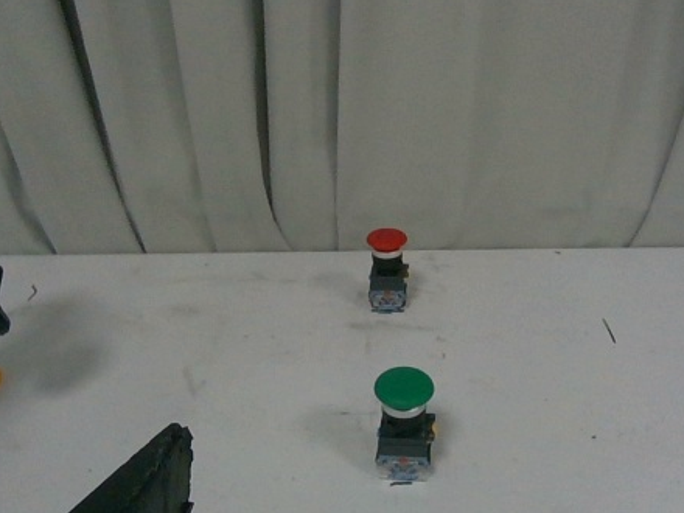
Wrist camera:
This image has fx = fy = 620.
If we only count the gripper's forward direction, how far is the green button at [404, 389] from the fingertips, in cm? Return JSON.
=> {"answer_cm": 23.1}
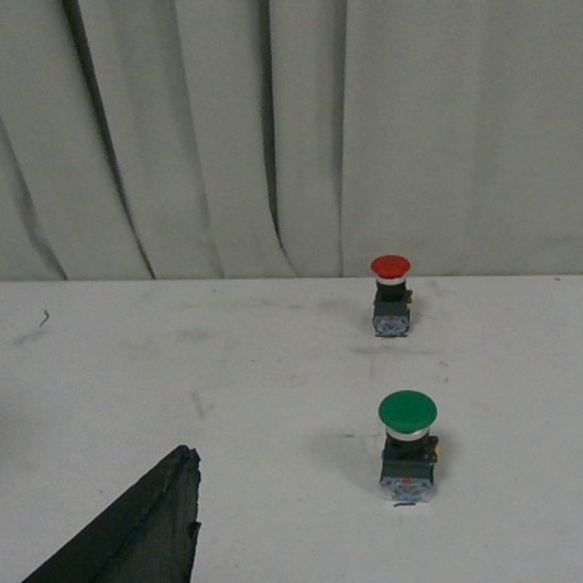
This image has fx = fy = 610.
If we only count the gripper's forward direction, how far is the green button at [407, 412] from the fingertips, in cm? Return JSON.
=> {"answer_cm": 23.1}
